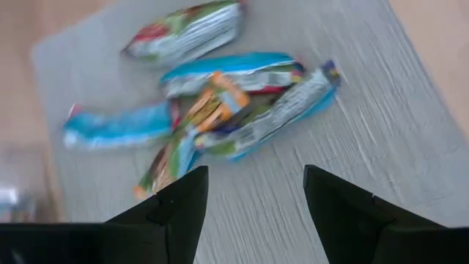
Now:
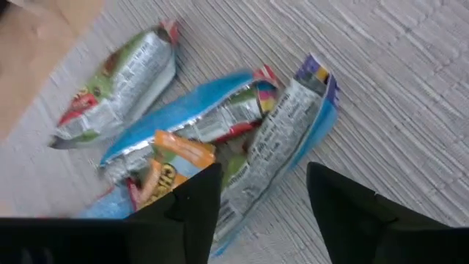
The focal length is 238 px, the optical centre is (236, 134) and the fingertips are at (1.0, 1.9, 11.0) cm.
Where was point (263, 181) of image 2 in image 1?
[280, 122]
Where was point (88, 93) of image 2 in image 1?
[161, 26]
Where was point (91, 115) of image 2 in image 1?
[159, 42]
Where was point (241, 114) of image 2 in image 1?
[276, 79]
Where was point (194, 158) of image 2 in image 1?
[235, 97]
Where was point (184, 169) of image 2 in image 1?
[227, 101]
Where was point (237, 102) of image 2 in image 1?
[276, 71]
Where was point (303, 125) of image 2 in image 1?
[315, 96]
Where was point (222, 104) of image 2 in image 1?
[265, 69]
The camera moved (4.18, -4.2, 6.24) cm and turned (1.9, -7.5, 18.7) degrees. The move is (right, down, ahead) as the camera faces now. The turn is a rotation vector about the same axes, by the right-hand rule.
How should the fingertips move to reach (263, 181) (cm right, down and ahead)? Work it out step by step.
In image 1: (280, 122)
Lens distortion: small
Without the rotation = (280, 122) rotated by (-1.9, 7.5, -18.7) degrees = (307, 110)
Shift in y = 110 - 181 = -71 px
Pixels from centre = 110 - 134 = -24 px
Depth = (focal length * move down - pixels from centre * move ahead) / shift = (238 * (-4.2) - (-24) * 6.24) / (-71) = (-999.6 - (-149.76)) / (-71) = -849.84 / (-71) = 12.0 cm
Right of the camera = (x - centre x) * depth / focal length = (263 - 236) * 12.0 / 238 = 1.4 cm
Down from the camera = (y - centre y) * depth / focal length = (181 - 134) * 12.0 / 238 = 2.4 cm
Offset = (right, down, depth) - fingertips = (1.4, 2.4, 12.0) - (1.0, 1.9, 11.0) = (0.4, 0.5, 1.0) cm
Would closing now pinch that exact spot? maybe
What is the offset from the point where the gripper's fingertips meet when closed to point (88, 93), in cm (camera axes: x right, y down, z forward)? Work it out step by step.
In image 1: (161, 26)
Lens distortion: small
Without the rotation = (161, 26) rotated by (-1.9, 7.5, -18.7) degrees = (167, 62)
Shift in x = 167 - 88 = 79 px
Pixels from centre = 167 - 236 = -69 px
Depth = (focal length * move right - pixels from centre * move ahead) / shift = (238 * 4.18 - (-69) * 6.24) / 79 = (994.84 - (-430.56)) / 79 = 1425.4 / 79 = 18.0 cm
Right of the camera = (x - centre x) * depth / focal length = (88 - 236) * 18.0 / 238 = -11.2 cm
Down from the camera = (y - centre y) * depth / focal length = (93 - 134) * 18.0 / 238 = -3.1 cm
Offset = (right, down, depth) - fingertips = (-11.2, -3.1, 18.0) - (1.0, 1.9, 11.0) = (-12.2, -5.0, 7.0) cm
Would closing now pinch that exact spot? no
